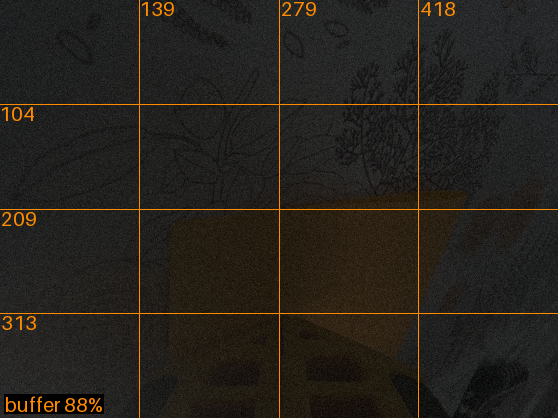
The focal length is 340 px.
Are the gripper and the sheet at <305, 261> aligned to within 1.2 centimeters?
No
